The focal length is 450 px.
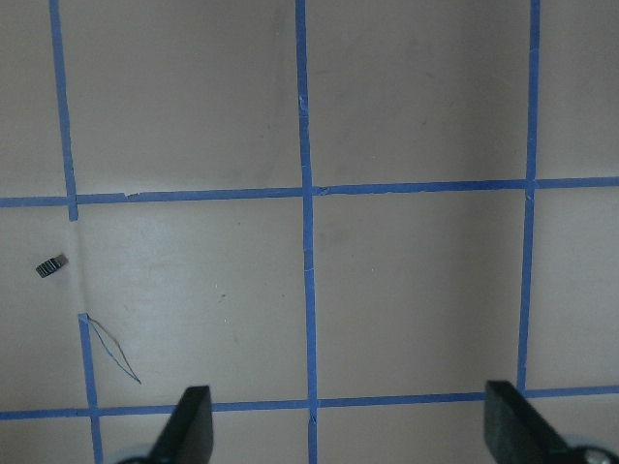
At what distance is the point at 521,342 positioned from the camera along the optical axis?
20.03 inches

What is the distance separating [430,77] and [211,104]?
0.226m

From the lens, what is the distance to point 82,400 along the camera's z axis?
507 mm

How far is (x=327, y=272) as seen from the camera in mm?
491

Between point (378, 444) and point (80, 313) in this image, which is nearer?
point (80, 313)

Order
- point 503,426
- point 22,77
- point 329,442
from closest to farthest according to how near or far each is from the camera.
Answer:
point 503,426 → point 22,77 → point 329,442

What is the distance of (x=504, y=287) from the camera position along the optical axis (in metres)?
0.499

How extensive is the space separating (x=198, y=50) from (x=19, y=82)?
7.19 inches

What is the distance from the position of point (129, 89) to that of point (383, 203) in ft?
0.938

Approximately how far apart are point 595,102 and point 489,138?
0.385ft

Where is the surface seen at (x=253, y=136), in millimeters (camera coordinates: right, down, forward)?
(-58, -99, 467)

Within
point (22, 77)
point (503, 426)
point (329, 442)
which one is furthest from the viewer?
point (329, 442)

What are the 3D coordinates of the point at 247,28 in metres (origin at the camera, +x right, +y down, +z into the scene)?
(-0.062, -0.203, 0.450)

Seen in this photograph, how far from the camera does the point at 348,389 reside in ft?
1.681

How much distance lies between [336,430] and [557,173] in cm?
37.6

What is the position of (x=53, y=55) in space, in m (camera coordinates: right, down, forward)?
(-0.256, -0.176, 0.449)

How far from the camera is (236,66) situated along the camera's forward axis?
456mm

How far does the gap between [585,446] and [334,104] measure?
1.626 ft

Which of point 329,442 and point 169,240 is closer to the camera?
point 169,240

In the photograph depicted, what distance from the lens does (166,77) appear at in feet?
1.495

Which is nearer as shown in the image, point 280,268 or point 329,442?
point 280,268

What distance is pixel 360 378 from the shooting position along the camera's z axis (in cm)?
51.1

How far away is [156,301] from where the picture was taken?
491 mm
